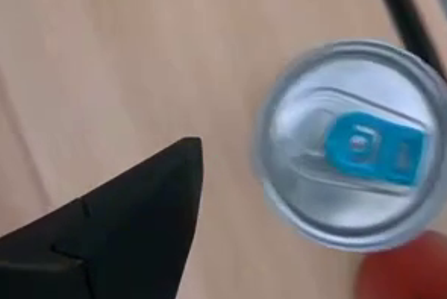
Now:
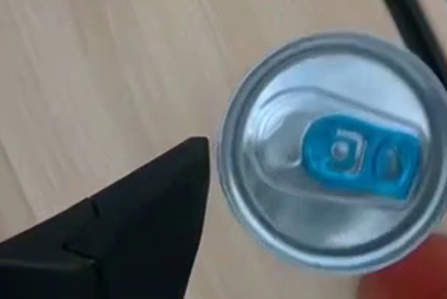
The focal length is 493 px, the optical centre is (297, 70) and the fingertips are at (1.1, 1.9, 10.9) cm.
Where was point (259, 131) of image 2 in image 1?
[286, 124]
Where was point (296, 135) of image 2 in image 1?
[318, 129]
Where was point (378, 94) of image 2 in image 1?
[391, 95]
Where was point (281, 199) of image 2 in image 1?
[304, 184]
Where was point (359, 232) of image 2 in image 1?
[373, 215]
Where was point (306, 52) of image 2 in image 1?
[329, 53]
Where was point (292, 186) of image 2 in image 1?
[315, 172]
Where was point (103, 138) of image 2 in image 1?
[119, 130]
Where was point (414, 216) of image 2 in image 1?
[420, 202]
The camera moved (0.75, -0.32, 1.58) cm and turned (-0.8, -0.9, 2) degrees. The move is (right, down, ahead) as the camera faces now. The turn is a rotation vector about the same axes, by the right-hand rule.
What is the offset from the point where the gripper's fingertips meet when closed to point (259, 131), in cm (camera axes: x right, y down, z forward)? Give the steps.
Match in image 1: (286, 124)
Lens distortion: small
Without the rotation = (286, 124) rotated by (0.8, 0.9, -2) degrees = (296, 117)
Disparity in x = 296 - 259 = 37 px
Pixels from centre = 296 - 297 = -1 px
Depth = (focal length * move right - pixels from centre * move ahead) / disparity = (493 * 0.75 - (-1) * 1.58) / 37 = (369.75 - (-1.58)) / 37 = 371.33 / 37 = 10.0 cm
Right of the camera = (x - centre x) * depth / focal length = (259 - 297) * 10.0 / 493 = -0.8 cm
Down from the camera = (y - centre y) * depth / focal length = (131 - 70) * 10.0 / 493 = 1.2 cm
Offset = (right, down, depth) - fingertips = (-0.8, 1.2, 10.0) - (1.1, 1.9, 10.9) = (-1.9, -0.7, -0.9) cm
Between the fingers? yes
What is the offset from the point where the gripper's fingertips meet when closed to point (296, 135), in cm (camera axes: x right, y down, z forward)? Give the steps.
Match in image 1: (318, 129)
Lens distortion: small
Without the rotation = (318, 129) rotated by (0.8, 0.9, -2) degrees = (328, 121)
Disparity in x = 328 - 296 = 32 px
Pixels from centre = 328 - 297 = 31 px
Depth = (focal length * move right - pixels from centre * move ahead) / disparity = (493 * 0.75 - 31 * 1.58) / 32 = (369.75 - 48.98) / 32 = 320.77 / 32 = 10.0 cm
Right of the camera = (x - centre x) * depth / focal length = (296 - 297) * 10.0 / 493 = 0.0 cm
Down from the camera = (y - centre y) * depth / focal length = (135 - 70) * 10.0 / 493 = 1.3 cm
Offset = (right, down, depth) - fingertips = (0.0, 1.3, 10.0) - (1.1, 1.9, 10.9) = (-1.1, -0.6, -0.9) cm
Between the fingers? yes
